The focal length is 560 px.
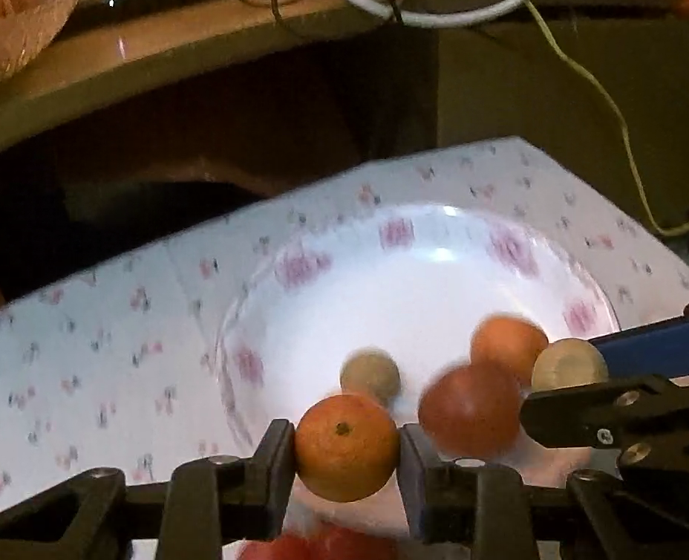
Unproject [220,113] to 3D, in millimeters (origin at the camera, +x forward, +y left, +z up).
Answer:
(404, 95, 128)

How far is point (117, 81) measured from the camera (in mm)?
267

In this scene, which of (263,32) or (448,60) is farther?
(448,60)

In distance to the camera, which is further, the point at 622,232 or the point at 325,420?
the point at 622,232

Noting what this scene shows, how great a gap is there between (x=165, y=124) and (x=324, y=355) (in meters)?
0.228

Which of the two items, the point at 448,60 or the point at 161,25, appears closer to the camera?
the point at 161,25

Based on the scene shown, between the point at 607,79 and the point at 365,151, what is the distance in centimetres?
22.4

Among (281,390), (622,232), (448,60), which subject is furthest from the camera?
(448,60)

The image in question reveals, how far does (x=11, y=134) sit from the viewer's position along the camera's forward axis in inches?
9.78

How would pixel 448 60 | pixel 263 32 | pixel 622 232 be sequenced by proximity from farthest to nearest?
pixel 448 60
pixel 622 232
pixel 263 32

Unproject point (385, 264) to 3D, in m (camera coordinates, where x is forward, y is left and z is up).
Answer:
(0.300, -0.022, 0.008)

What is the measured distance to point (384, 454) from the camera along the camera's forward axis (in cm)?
13.7

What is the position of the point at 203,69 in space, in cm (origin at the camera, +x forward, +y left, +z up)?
(28.7, 7.9, 11.8)

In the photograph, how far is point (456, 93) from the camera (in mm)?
385

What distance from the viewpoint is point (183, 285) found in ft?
1.054

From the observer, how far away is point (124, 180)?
35.4 centimetres

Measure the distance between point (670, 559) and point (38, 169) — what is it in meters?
0.416

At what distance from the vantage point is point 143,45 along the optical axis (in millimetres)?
282

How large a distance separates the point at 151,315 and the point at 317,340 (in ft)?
0.342

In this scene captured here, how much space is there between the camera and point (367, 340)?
0.889 ft

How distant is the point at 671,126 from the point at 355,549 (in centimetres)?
50.7

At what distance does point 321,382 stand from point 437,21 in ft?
0.747

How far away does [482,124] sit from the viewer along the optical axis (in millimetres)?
407
